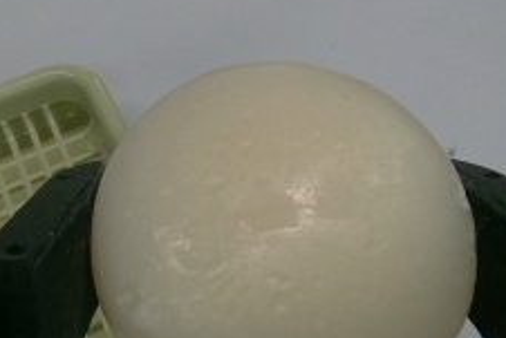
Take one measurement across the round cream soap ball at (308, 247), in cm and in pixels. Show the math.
Physical span ≈ 6.1 cm
Opposite edges: (92, 247), (473, 247)
Span in the image = 473 − 92 = 381 px
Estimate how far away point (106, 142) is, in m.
0.185
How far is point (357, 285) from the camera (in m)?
0.068
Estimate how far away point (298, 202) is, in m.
0.071
